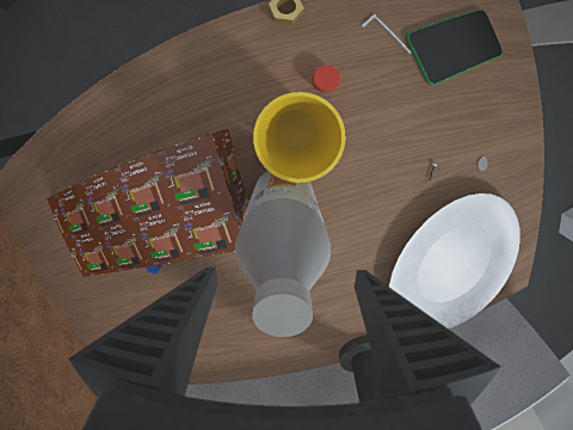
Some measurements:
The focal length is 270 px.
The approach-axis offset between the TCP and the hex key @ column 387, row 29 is 0.199 m.
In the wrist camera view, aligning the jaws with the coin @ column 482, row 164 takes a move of 0.270 m to the right and 0.026 m up.
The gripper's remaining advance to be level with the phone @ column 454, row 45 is 0.196 m.
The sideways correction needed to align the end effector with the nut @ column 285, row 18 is 0.002 m to the left.
